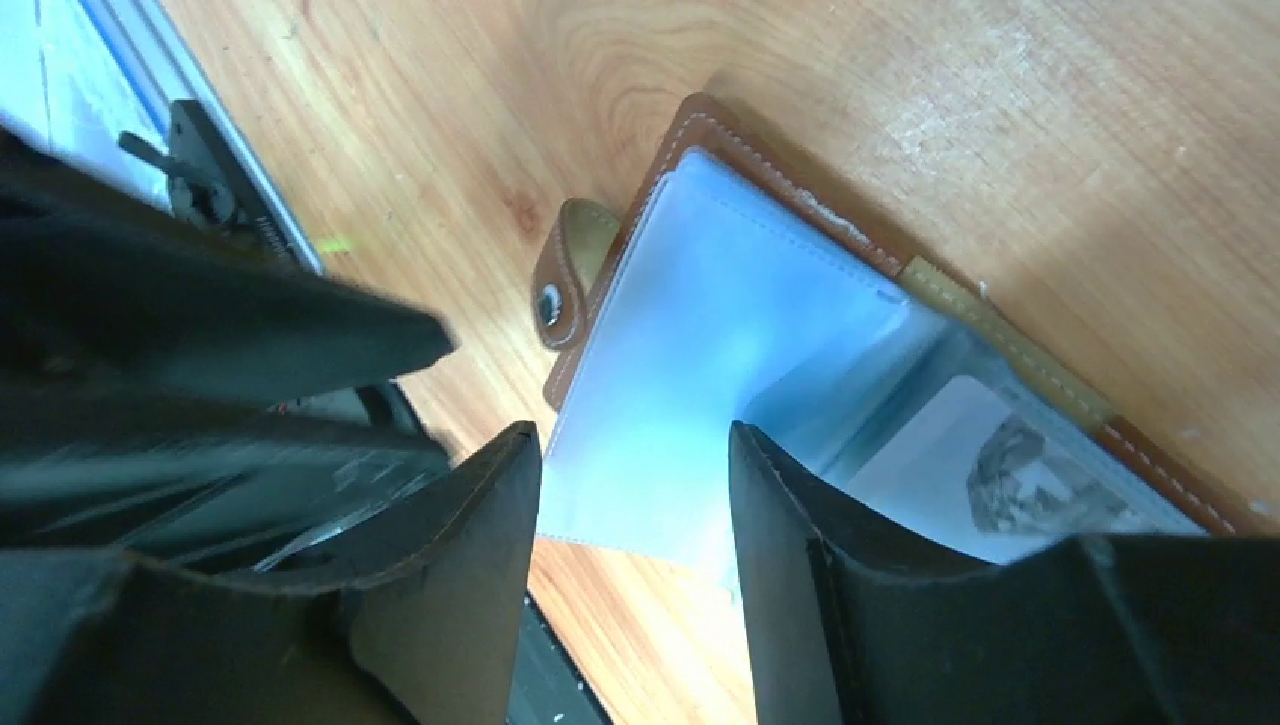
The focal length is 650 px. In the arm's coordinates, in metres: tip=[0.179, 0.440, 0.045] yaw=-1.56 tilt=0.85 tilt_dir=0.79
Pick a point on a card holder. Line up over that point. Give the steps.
Card holder: pixel (948, 340)
Going straight down, the gripper lands at: (625, 428)
Gap right in the picture ≈ 0.063 m
Gap up in the picture ≈ 0.028 m
Picture right, in the arm's axes = (cos(yaw), sin(yaw)) = (cos(-1.56), sin(-1.56)) = (0.011, -1.000)
Picture up, in the arm's axes = (-sin(yaw), cos(yaw)) = (1.000, 0.011)
Move = gap right × picture right + gap up × picture up = 0.063 × (0.011, -1.000) + 0.028 × (1.000, 0.011) = (0.029, -0.063) m
Target = tip + move = (0.179, 0.440) + (0.029, -0.063) = (0.208, 0.377) m
Length of the move = √(0.029² + (-0.063)²) = 0.069 m
Lined up before moving (within 0.02 m)? 0.069 ≥ 0.02, so no
